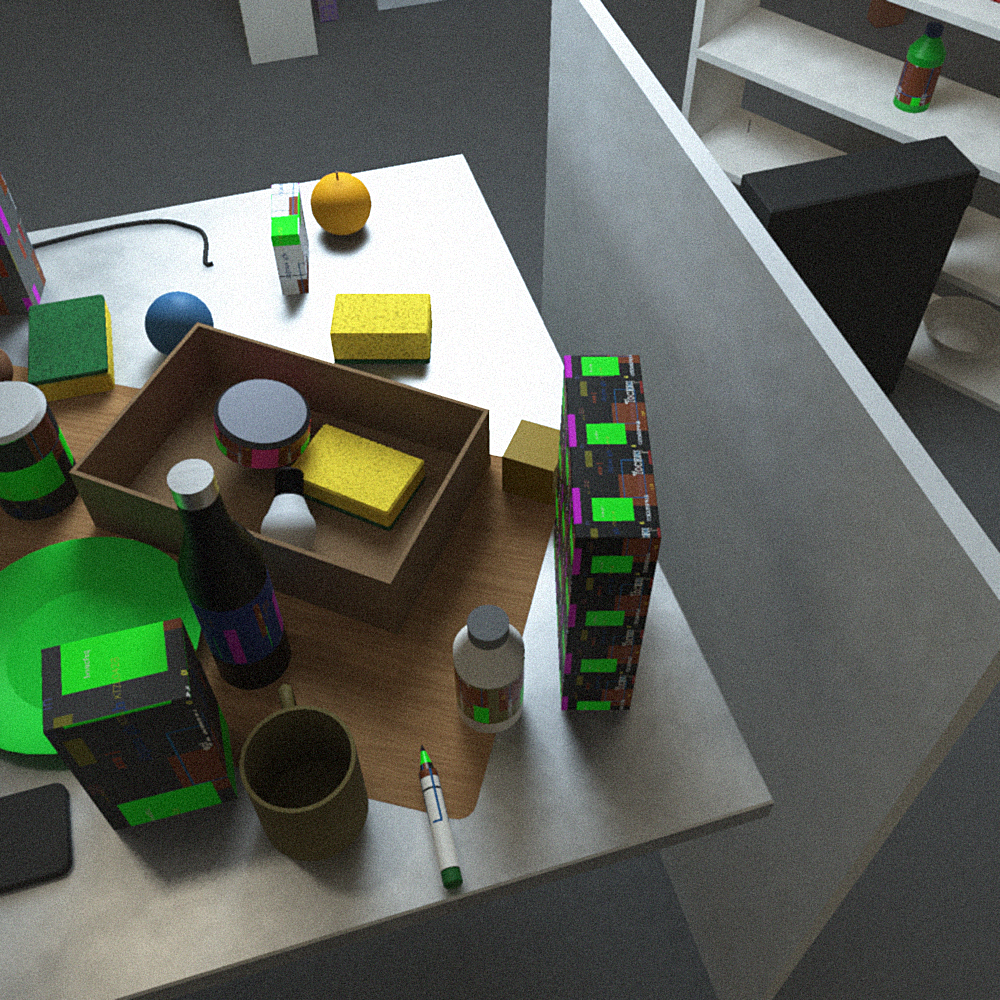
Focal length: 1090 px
### What width must the gripper clear to close on the sponge at x=71, y=348?
(A) 3.2 inches (B) 6.6 inches
A

### What's the bottle at x=227, y=582's width?
(A) 0.6 inches (B) 2.3 inches (C) 1.0 inches (D) 1.5 inches
B

